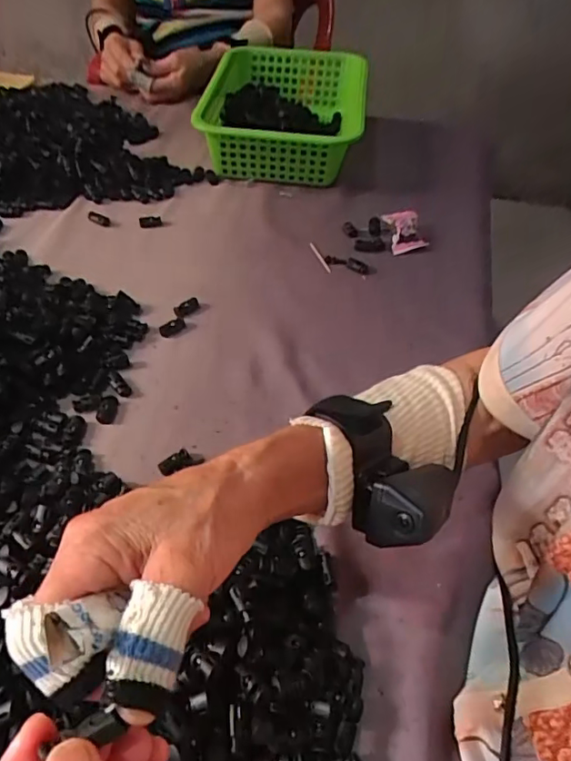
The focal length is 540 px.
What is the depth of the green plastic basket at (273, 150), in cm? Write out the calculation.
Edge pixels: (191, 117), (365, 117)
Physical size ≈ 25.4 cm
Size in pixels = 365 - 191 = 174 px
Distance from the camera = focal length × physical size / size in pixels = 540 × 25.4 / 174 = 78.8 cm
